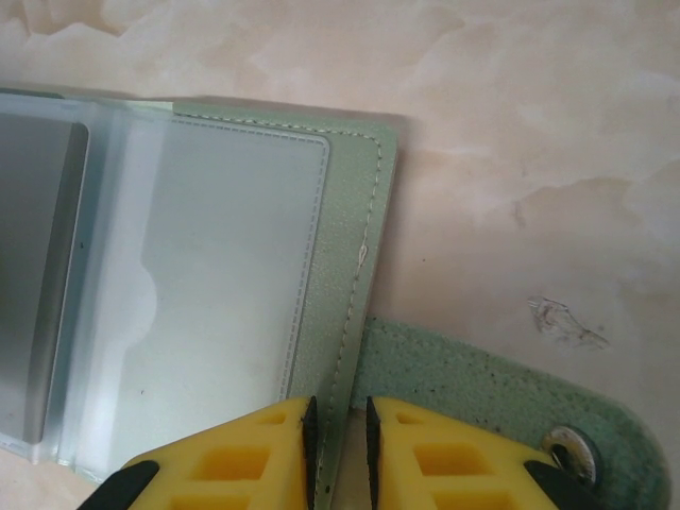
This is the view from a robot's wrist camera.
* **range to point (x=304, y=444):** 7.9 centimeters
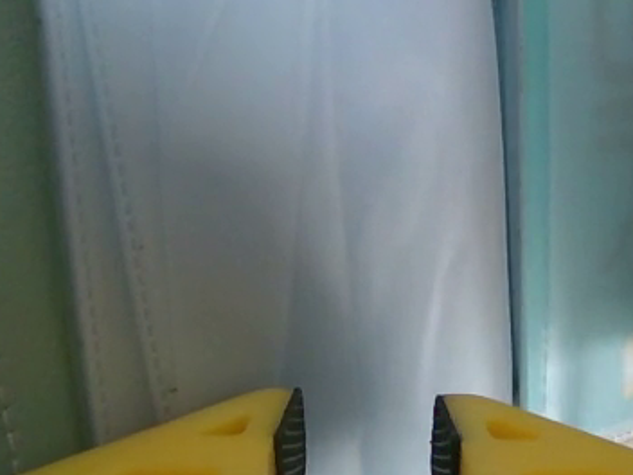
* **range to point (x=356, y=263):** 9.7 centimeters
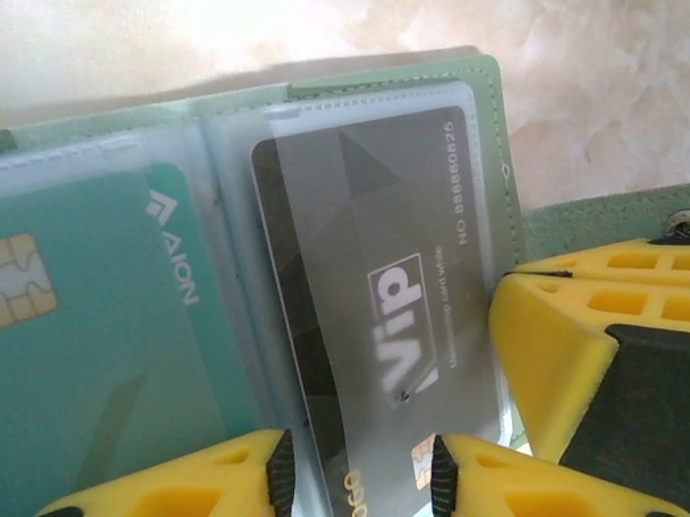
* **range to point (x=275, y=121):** 9.0 centimeters
